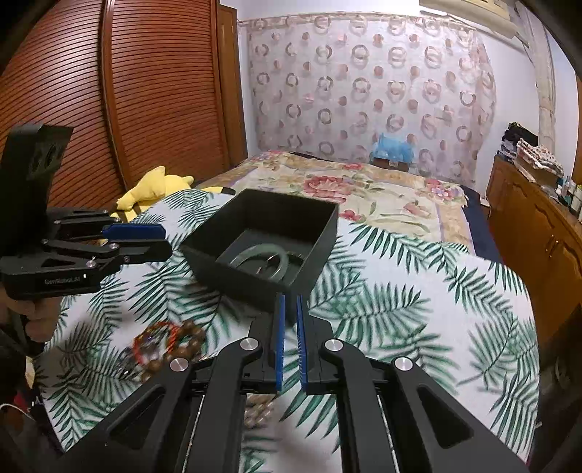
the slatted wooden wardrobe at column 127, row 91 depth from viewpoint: 589mm.
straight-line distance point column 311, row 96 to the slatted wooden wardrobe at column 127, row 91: 1594mm.
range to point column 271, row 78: 1721mm.
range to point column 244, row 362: 70mm.
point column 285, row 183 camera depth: 1147mm.
